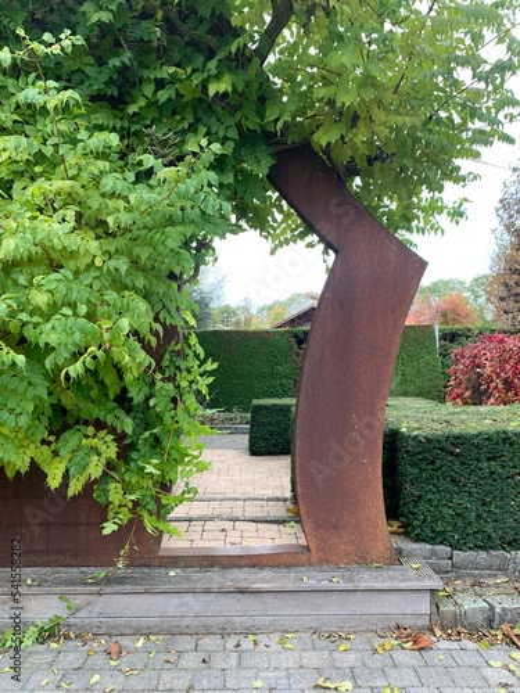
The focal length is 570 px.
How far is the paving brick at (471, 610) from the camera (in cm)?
293.4
